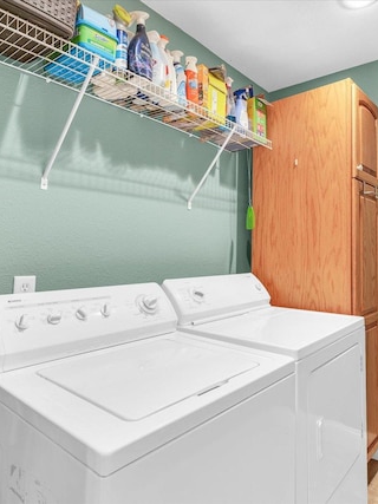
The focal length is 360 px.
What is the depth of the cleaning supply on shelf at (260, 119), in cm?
225.6
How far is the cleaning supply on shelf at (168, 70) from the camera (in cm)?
162.4
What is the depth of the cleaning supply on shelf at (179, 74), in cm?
172.1
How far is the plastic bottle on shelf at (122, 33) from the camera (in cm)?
143.6
